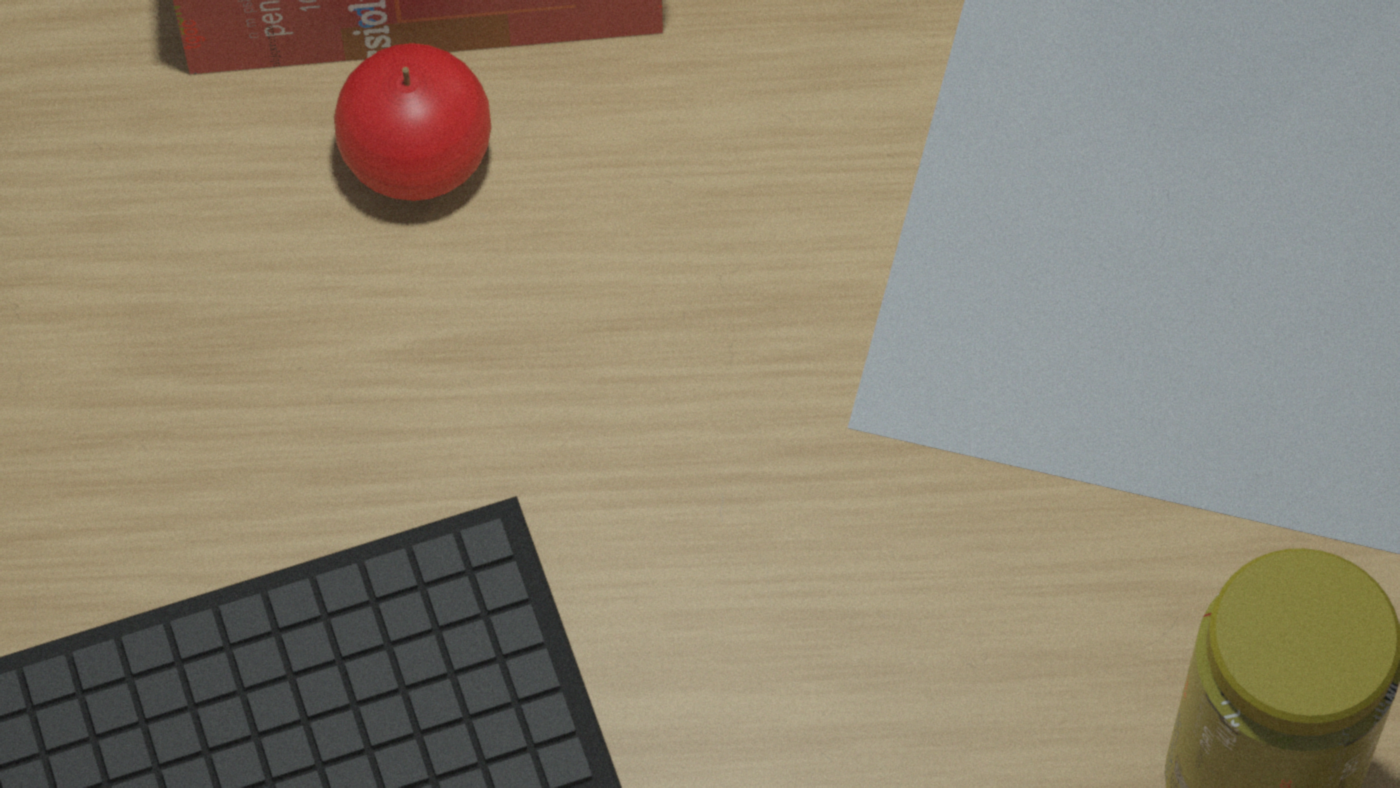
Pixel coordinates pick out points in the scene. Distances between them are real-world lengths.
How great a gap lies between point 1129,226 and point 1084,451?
4.05 inches

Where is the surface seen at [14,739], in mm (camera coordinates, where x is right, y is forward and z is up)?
(-254, 1451, -128)

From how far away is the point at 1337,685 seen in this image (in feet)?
4.350

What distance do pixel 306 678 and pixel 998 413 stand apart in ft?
0.947

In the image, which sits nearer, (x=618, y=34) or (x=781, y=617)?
(x=781, y=617)

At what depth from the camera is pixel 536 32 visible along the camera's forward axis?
160.2 cm

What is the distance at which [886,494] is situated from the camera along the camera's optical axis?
4.967 feet

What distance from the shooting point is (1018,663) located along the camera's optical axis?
1.481 metres

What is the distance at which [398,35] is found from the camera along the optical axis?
1593 millimetres

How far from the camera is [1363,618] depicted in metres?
1.337

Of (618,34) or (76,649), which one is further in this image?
(618,34)

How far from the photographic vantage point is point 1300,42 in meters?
1.607

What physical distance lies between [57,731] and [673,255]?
31.1cm

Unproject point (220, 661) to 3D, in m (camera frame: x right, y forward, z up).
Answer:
(-0.179, 1.465, -0.100)

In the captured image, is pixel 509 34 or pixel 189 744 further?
pixel 509 34

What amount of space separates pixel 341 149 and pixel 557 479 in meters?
0.159

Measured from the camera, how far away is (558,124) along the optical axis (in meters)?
1.592
